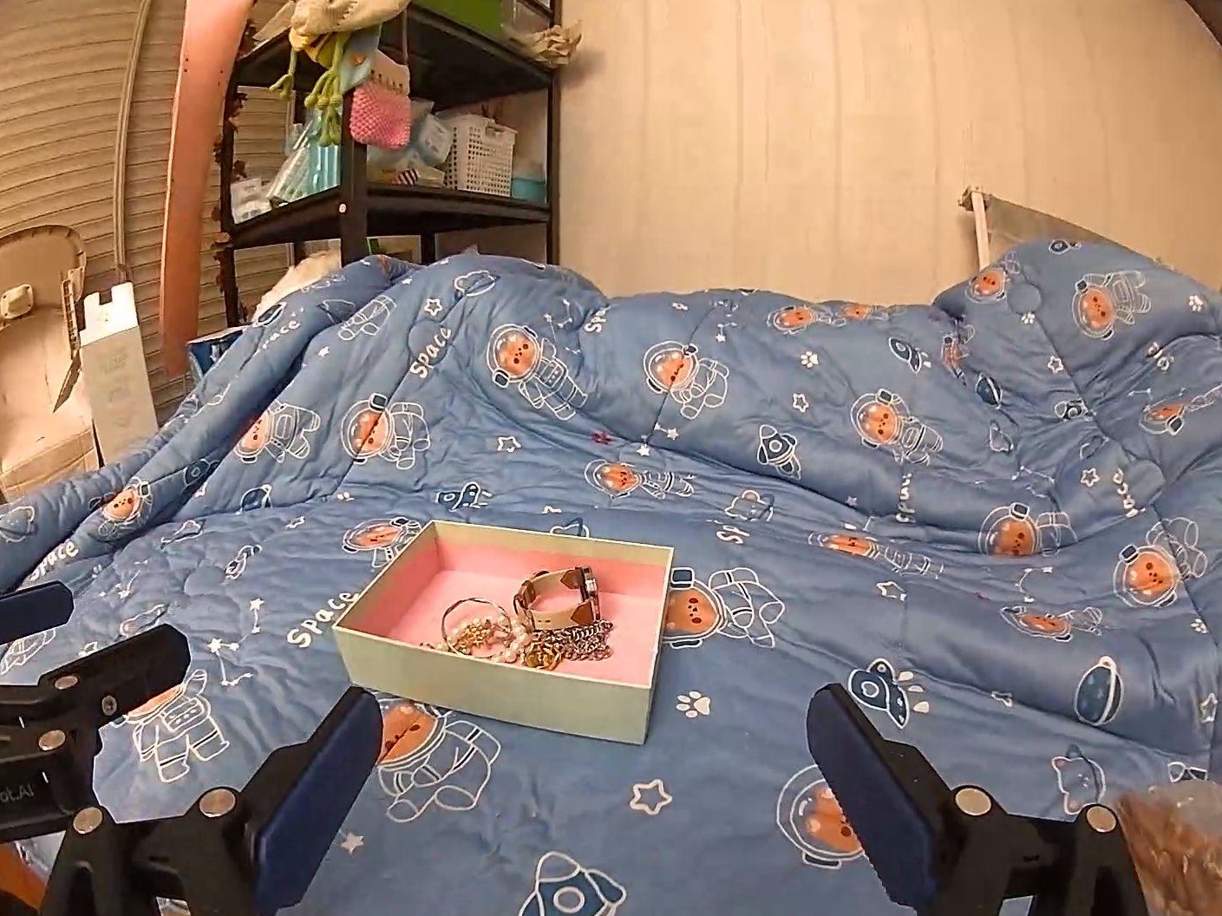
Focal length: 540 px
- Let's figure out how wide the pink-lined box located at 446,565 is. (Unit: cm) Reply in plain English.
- The pink-lined box located at 446,565 is approximately 21.6 cm in width.
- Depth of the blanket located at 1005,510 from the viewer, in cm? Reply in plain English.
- The blanket located at 1005,510 is at a depth of 42.2 cm.
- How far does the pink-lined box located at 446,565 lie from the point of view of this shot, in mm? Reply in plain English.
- From where the picture was taken, the pink-lined box located at 446,565 is about 448 mm away.
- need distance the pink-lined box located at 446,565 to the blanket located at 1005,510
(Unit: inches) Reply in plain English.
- The pink-lined box located at 446,565 and the blanket located at 1005,510 sit about 21.6 in from each other.
